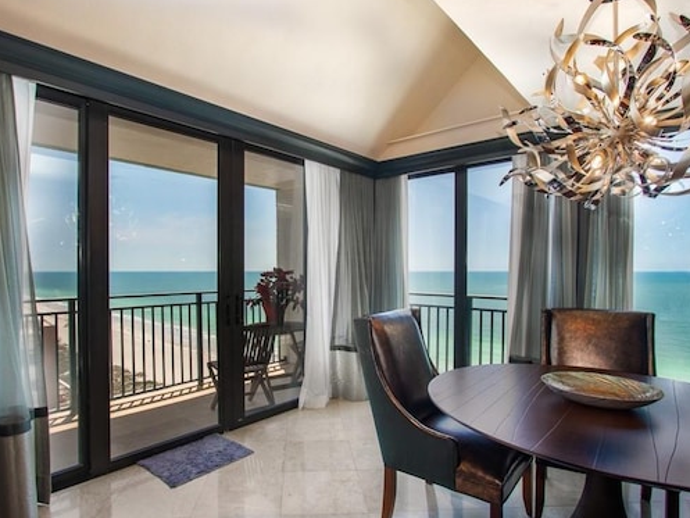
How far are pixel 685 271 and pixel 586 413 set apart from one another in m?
2.09

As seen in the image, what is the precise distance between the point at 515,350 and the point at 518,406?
5.79ft

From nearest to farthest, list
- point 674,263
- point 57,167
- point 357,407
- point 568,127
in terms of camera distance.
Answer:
point 568,127, point 57,167, point 674,263, point 357,407

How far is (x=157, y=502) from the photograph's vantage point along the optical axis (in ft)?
6.77

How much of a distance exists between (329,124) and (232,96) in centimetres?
96

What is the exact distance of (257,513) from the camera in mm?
2000

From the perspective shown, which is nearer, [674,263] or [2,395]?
[2,395]

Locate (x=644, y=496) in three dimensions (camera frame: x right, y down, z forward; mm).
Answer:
(1708, 1359, 2233)

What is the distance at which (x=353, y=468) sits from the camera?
2485 millimetres

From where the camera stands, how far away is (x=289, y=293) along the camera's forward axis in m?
3.60

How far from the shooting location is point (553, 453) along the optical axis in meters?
1.16

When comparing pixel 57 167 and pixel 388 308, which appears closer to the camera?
pixel 57 167

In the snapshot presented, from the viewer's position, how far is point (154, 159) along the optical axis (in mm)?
2729

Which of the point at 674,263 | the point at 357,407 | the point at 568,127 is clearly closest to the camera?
the point at 568,127

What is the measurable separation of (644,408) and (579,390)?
0.79ft

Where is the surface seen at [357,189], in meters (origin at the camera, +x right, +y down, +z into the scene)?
(0.12, -0.73, 4.12)

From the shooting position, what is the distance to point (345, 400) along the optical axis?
12.6 ft

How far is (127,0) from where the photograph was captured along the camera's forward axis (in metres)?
2.00

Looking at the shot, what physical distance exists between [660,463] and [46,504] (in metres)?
2.78

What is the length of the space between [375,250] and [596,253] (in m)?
2.01

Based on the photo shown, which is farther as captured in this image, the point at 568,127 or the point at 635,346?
the point at 635,346

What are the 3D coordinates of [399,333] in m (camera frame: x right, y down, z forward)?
(0.31, 0.43, 2.21)

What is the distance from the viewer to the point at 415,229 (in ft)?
13.7
